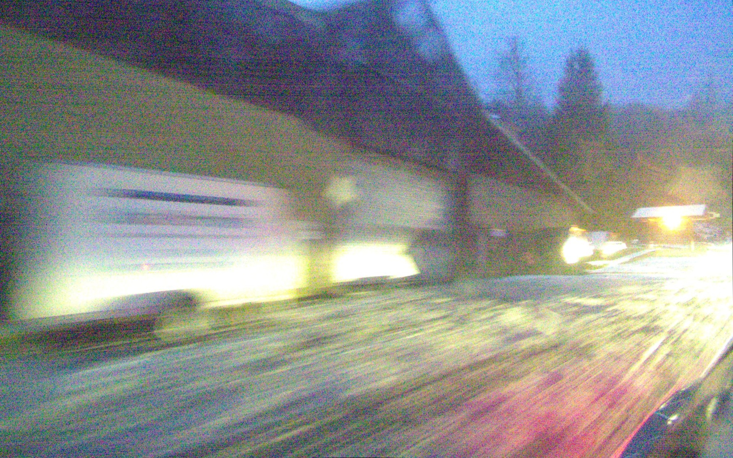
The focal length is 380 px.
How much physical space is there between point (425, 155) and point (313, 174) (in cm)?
479

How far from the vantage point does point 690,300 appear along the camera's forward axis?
7886 millimetres

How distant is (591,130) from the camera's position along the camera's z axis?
96.2 ft

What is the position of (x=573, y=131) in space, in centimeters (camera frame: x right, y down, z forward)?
(1647, -698, 2942)

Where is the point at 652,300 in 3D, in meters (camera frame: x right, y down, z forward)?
(6.05, 1.52, 7.89)

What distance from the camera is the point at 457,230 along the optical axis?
49.8 ft

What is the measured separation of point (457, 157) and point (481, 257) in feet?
14.5

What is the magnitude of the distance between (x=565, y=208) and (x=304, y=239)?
732 inches

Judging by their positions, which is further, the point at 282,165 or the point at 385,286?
the point at 385,286

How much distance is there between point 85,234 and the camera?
4.67 metres

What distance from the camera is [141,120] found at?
6.89 metres

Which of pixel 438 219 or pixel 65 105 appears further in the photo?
pixel 438 219

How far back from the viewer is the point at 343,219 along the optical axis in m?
11.0

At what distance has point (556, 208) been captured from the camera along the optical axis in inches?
834

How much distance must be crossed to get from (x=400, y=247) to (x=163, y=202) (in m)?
8.56

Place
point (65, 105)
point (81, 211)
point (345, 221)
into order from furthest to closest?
point (345, 221), point (65, 105), point (81, 211)

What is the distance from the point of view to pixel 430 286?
1116 cm

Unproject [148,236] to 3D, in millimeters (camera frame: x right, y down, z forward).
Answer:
(-2892, 158, 5151)

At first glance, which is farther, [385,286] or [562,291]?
[385,286]

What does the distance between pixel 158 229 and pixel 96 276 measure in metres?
0.90

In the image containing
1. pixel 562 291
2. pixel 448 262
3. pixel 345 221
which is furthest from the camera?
pixel 448 262

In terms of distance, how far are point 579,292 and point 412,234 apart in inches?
214

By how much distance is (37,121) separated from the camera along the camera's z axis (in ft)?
19.3
